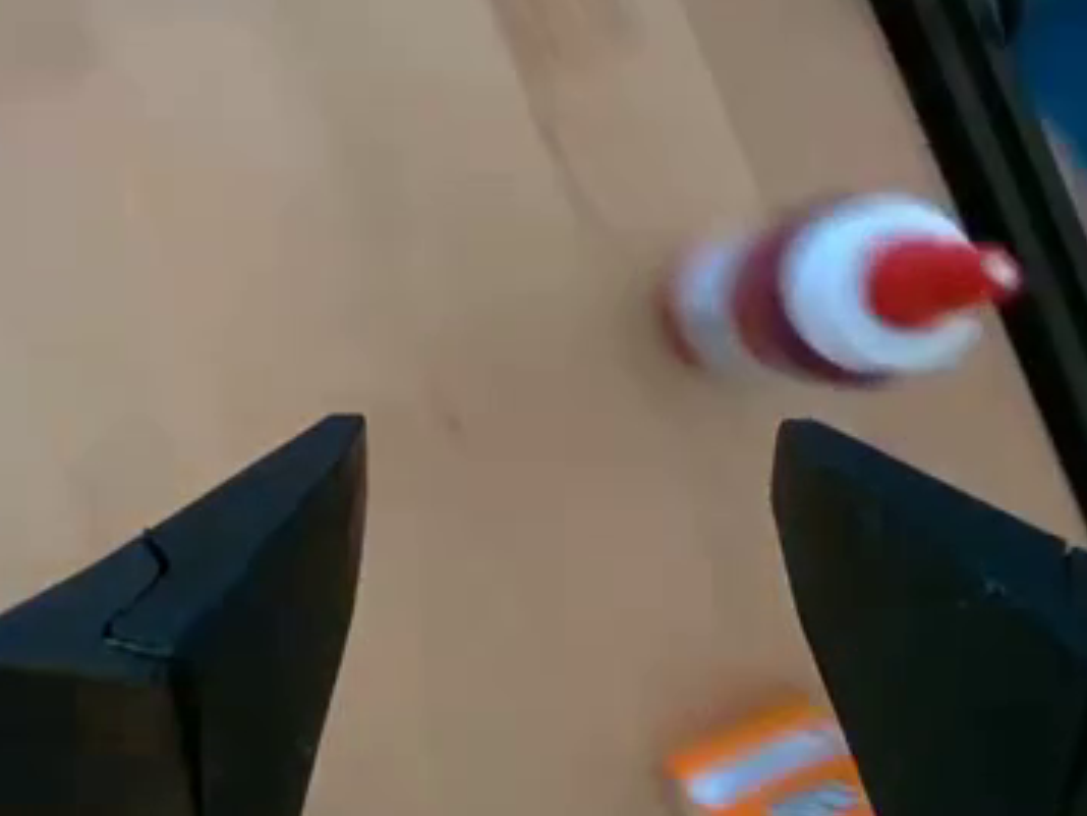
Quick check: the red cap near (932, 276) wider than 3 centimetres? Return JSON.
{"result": false}
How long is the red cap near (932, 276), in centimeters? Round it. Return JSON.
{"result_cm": 2}
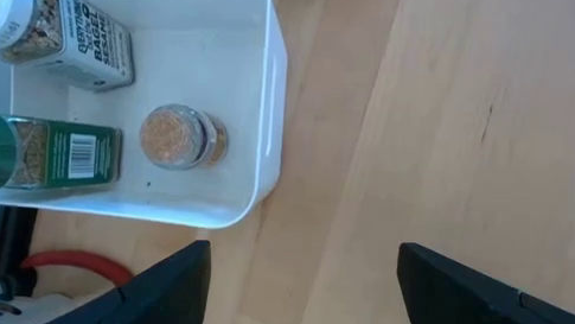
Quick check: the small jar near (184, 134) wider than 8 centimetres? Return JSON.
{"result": false}
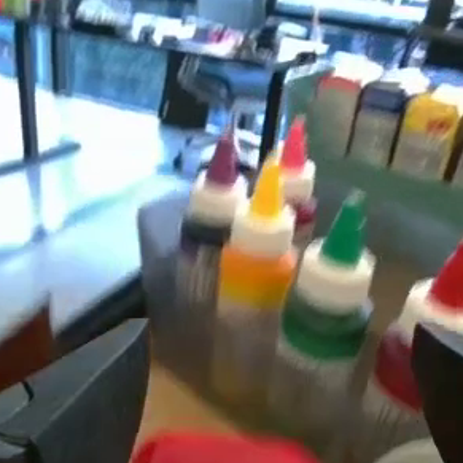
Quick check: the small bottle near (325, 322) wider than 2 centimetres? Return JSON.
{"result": true}
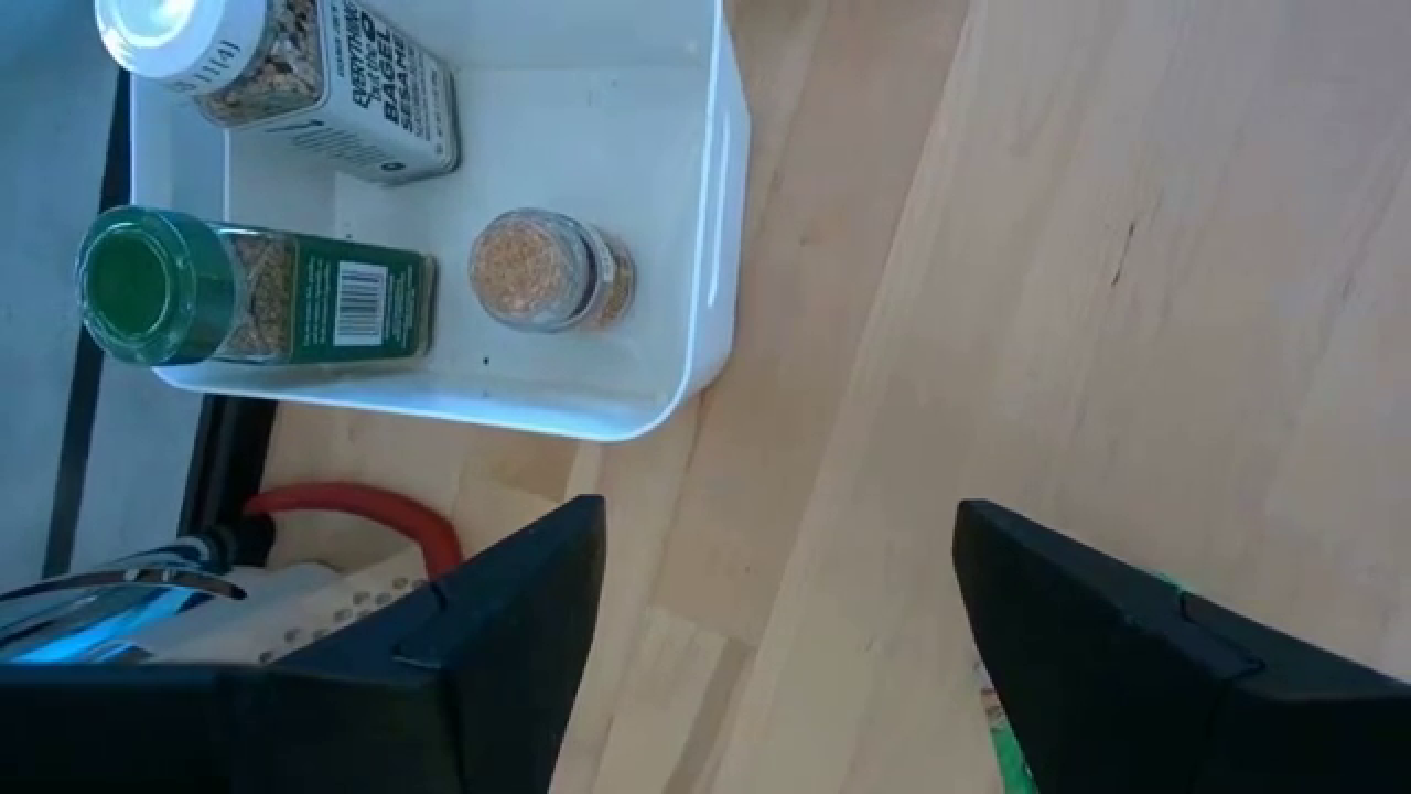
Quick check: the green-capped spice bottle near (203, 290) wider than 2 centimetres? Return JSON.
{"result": true}
